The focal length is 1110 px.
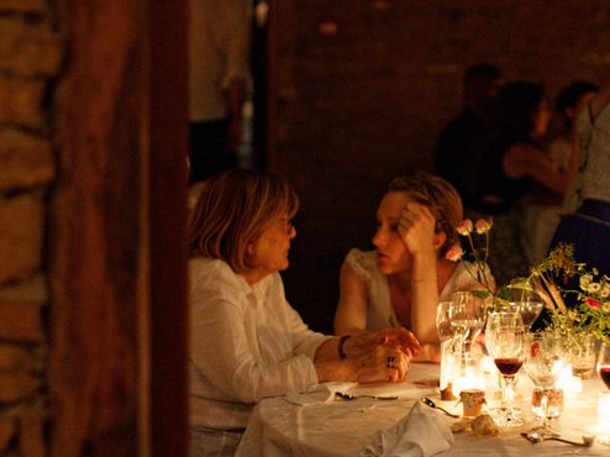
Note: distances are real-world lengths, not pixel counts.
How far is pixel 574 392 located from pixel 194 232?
107 centimetres

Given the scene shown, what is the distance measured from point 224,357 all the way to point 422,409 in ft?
2.16

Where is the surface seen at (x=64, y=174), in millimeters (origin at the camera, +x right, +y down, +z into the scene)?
(-359, -80, 1648)

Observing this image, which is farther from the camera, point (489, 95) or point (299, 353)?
point (489, 95)

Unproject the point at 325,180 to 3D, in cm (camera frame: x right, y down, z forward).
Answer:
(12, -29, 668)

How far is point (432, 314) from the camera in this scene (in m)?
3.28

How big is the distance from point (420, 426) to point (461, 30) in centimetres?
485

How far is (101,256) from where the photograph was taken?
165 cm

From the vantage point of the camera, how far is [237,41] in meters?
5.48

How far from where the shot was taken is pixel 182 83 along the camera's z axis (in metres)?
1.78

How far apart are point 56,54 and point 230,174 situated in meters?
1.37

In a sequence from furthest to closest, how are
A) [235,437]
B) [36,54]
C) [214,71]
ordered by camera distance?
[214,71]
[235,437]
[36,54]

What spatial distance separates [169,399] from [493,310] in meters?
1.22

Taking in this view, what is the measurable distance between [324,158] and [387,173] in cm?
39

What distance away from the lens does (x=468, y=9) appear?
6688 mm

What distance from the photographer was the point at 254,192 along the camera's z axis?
9.72 ft

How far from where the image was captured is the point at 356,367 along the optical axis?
283 cm

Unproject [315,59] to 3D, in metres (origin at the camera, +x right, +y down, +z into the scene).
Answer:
(0.06, -1.01, 6.64)

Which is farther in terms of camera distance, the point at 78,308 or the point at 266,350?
the point at 266,350

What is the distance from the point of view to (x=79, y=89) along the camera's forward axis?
5.34 feet

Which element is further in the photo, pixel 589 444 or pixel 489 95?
pixel 489 95

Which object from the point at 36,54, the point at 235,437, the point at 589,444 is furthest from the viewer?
the point at 235,437

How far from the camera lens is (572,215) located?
4.28m
